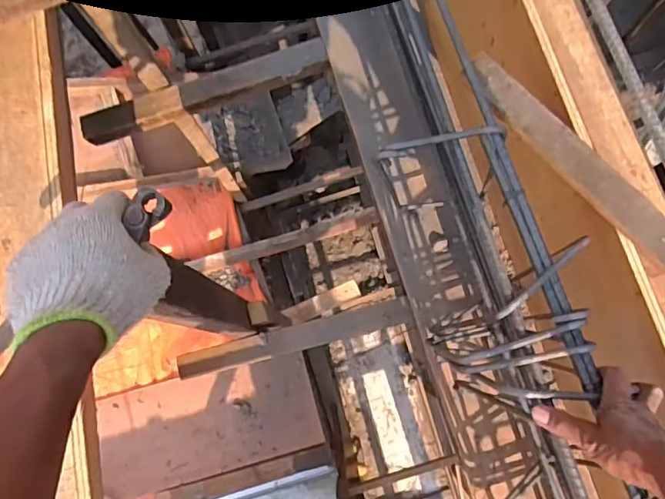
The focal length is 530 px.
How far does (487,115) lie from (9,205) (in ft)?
1.814

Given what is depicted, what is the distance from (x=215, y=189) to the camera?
2.069m

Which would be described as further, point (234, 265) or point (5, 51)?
point (234, 265)

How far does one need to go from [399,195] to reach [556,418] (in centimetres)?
56.5

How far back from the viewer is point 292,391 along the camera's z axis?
6.385 ft

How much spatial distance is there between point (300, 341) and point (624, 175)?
1.979 ft

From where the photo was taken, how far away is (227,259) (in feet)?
6.758

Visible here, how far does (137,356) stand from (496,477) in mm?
1452

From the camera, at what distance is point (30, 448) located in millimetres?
266

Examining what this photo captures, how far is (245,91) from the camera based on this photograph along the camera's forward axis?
1.067 meters

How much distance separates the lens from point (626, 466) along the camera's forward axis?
46.7 centimetres

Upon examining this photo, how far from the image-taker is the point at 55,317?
0.341 metres

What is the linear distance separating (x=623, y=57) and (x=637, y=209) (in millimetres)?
175

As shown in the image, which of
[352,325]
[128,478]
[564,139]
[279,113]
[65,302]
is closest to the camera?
[65,302]

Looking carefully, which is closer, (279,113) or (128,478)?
(128,478)

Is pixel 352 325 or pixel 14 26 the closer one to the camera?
pixel 14 26

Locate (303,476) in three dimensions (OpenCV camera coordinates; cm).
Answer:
(-10.4, 81.8, 190.8)

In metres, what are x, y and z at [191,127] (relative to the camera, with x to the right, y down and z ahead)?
(-0.354, -0.306, 1.325)

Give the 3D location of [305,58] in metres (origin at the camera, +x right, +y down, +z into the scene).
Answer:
(-0.053, -0.383, 1.060)

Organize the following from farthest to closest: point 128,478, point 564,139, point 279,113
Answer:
point 279,113 > point 128,478 > point 564,139

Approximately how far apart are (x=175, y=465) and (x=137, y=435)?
0.171m

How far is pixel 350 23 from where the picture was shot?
3.535 ft

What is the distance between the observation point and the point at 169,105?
1075 mm
